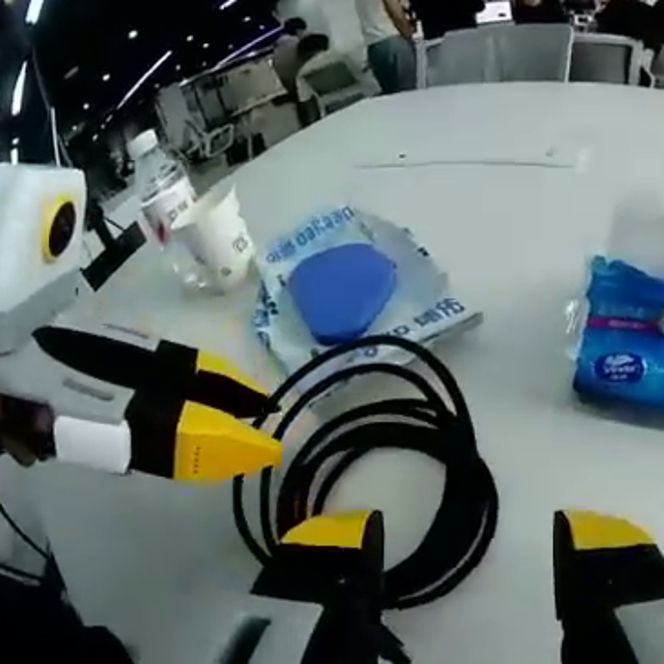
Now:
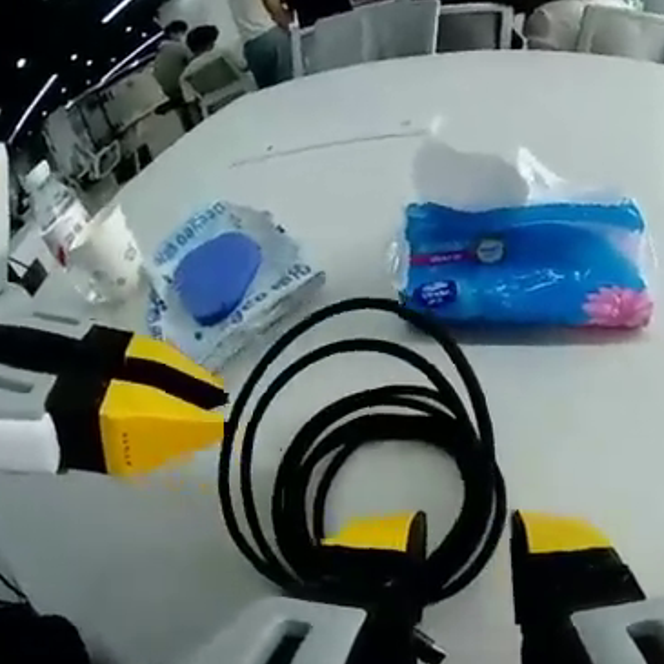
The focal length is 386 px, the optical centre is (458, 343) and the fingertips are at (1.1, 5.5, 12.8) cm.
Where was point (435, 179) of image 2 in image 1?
[633, 238]
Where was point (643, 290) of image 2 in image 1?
out of view
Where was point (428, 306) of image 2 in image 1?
[609, 380]
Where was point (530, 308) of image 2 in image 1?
out of view
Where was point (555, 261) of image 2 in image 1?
out of view
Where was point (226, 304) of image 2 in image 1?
[352, 326]
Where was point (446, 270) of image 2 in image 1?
[627, 339]
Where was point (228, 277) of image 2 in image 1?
[356, 295]
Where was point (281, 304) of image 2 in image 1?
[427, 343]
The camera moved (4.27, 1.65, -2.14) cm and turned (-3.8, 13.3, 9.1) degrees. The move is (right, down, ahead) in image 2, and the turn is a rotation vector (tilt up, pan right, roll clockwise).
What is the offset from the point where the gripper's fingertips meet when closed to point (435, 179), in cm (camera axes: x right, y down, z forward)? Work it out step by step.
In image 1: (633, 238)
Lens distortion: too large to triangulate
Depth by eye ≈ 18.0 cm
Right of the camera ≈ -1.1 cm
Down from the camera ≈ -8.2 cm
From the fingertips = (right, down, depth) - fingertips = (-1.1, -8.2, 18.0) - (1.1, 5.5, 12.8) = (-2.2, -13.7, 5.2) cm
Is that point where the fingertips would close? no
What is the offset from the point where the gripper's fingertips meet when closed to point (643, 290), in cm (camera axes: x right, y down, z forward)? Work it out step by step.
In image 1: out of view, so can't triangulate
Depth by eye ≈ 18.4 cm
Right of the camera ≈ 9.6 cm
Down from the camera ≈ -2.8 cm
From the fingertips = (right, down, depth) - fingertips = (9.6, -2.8, 18.4) - (1.1, 5.5, 12.8) = (8.5, -8.3, 5.6) cm
Is that point where the fingertips would close? no
